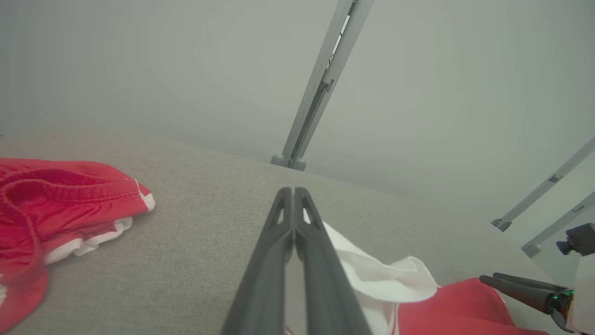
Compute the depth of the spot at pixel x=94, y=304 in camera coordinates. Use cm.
approximately 17 cm
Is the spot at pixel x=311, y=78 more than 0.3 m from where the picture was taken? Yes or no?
yes
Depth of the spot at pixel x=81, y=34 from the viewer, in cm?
approximately 49 cm
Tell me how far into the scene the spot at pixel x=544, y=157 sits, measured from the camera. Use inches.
approximately 31 in
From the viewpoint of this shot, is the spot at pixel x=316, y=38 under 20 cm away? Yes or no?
no
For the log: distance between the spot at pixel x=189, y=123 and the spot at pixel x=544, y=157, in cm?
approximately 122 cm
